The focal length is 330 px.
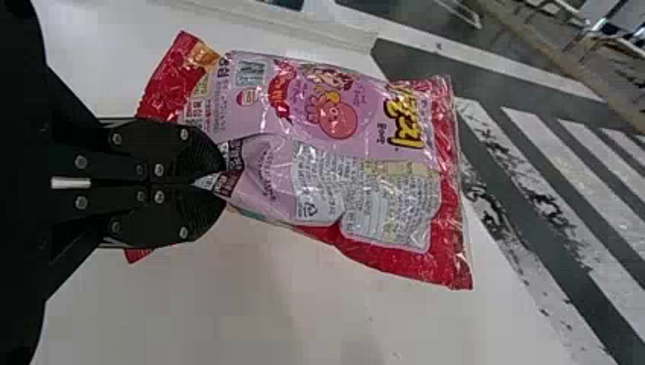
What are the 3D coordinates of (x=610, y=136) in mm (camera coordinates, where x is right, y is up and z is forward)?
(3325, 529, 3847)

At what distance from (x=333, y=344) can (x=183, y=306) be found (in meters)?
0.121

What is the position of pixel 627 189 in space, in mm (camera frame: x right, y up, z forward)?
(2635, -73, 2880)

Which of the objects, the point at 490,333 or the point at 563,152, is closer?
the point at 490,333

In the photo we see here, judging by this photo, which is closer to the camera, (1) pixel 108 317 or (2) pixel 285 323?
(1) pixel 108 317

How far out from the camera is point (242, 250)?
294 millimetres

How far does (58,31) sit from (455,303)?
0.560m

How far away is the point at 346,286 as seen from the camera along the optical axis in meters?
0.307

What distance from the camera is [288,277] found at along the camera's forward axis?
29.2cm

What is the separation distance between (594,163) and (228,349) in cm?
376.4

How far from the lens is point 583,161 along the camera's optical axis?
9.625 feet

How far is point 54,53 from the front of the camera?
37.5cm

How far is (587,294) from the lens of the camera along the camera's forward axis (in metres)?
1.677

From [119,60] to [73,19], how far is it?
9.5 centimetres

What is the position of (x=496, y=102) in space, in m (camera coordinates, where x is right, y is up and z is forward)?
(1.604, 0.746, 3.122)

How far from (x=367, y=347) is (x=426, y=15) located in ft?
16.051

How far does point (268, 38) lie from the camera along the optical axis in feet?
1.934

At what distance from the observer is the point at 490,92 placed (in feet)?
10.714

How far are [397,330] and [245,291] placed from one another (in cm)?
14.0

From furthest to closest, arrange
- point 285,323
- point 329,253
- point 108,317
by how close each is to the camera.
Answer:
point 329,253, point 285,323, point 108,317

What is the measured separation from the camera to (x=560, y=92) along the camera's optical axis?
14.309ft

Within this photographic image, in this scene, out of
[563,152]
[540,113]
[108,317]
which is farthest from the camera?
[540,113]
